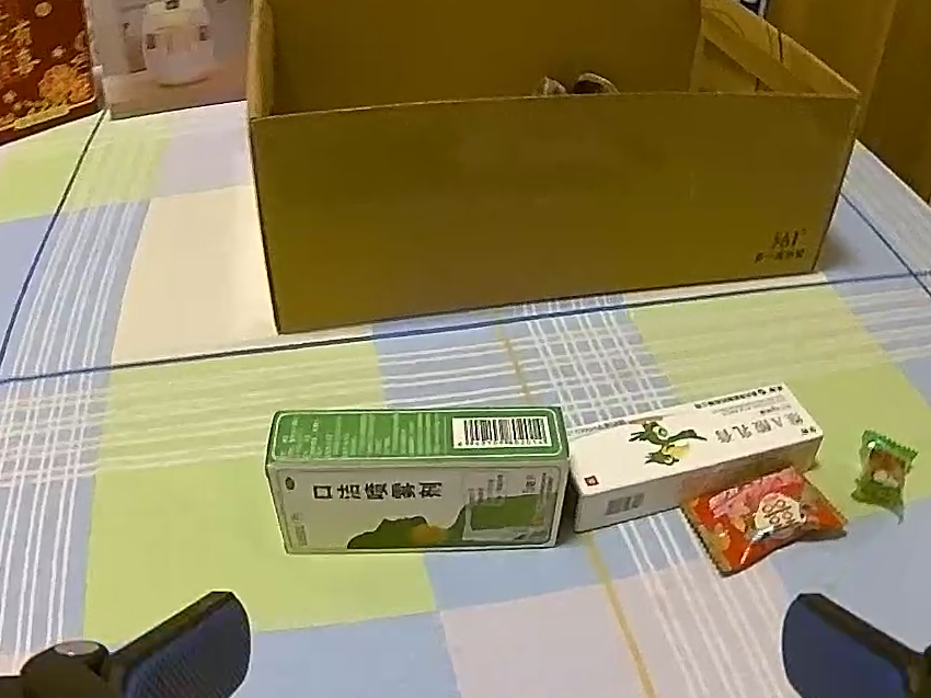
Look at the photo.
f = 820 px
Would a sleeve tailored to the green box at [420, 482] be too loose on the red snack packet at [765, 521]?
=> yes
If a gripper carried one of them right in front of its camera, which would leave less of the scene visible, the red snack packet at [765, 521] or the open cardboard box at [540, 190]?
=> the open cardboard box
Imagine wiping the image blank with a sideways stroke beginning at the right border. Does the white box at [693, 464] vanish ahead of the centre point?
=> yes
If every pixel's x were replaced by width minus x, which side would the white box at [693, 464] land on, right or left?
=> left
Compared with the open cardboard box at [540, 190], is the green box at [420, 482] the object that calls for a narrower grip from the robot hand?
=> yes
